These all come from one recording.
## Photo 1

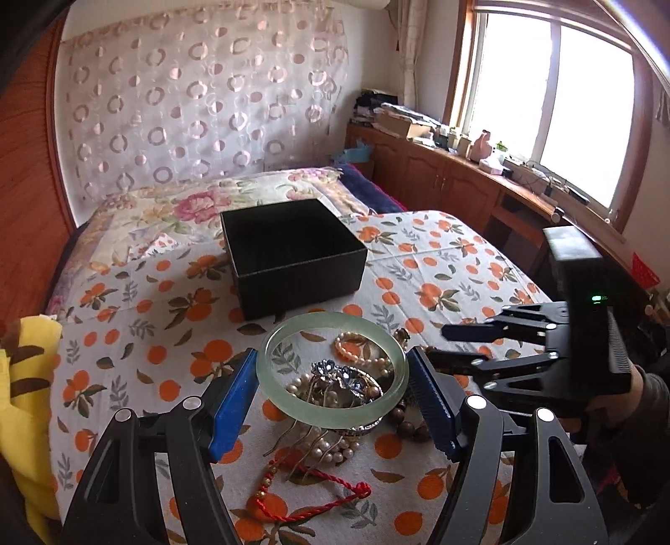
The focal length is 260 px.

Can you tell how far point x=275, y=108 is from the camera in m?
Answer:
Its depth is about 1.64 meters.
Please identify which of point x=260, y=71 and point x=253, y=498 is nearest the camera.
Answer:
Point x=253, y=498 is closer to the camera.
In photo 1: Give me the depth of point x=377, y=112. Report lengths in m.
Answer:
Roughly 1.72 meters from the viewpoint.
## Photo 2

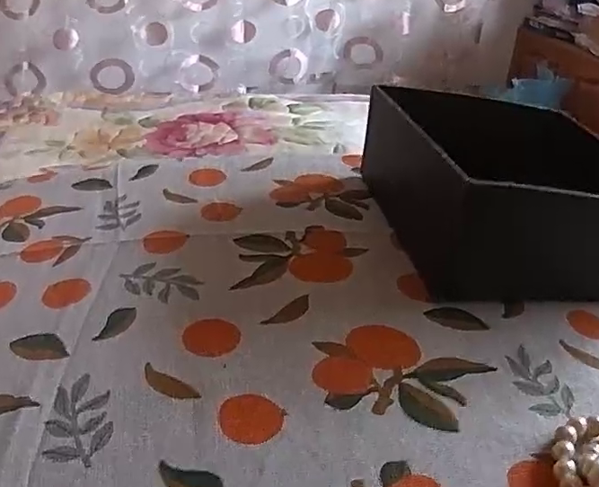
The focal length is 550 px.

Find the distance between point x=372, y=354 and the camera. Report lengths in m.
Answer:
Around 0.20 meters.
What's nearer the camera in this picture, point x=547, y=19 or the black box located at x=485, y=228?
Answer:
That would be the black box located at x=485, y=228.
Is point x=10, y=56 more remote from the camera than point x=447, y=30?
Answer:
no
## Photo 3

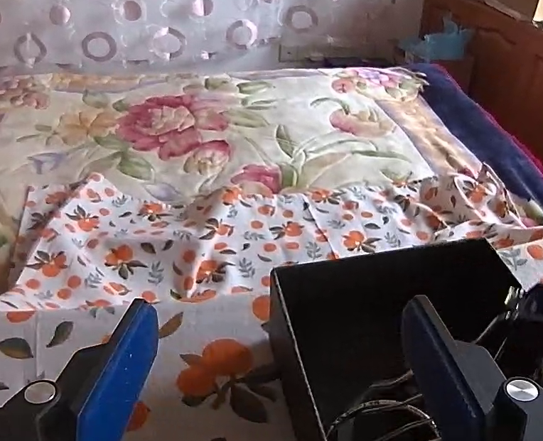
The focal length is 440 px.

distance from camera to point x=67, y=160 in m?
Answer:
0.85 meters.
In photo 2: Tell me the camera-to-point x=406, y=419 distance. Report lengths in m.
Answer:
It's roughly 0.17 meters from the lens.
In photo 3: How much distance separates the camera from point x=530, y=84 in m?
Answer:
I'd say 1.42 meters.
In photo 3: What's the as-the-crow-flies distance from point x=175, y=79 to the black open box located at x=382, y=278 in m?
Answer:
1.12 meters or so.
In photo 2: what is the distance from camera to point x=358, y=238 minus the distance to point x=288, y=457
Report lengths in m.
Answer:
Point x=358, y=238 is farther by 0.11 meters.
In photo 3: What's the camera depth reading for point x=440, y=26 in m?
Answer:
The depth is 1.87 meters.
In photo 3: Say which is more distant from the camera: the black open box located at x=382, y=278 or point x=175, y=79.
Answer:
My answer is point x=175, y=79.
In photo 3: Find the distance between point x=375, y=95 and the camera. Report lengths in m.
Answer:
Its depth is about 1.19 meters.
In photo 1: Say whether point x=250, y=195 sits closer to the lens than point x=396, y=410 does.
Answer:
no
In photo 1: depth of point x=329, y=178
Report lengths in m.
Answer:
About 1.33 meters.
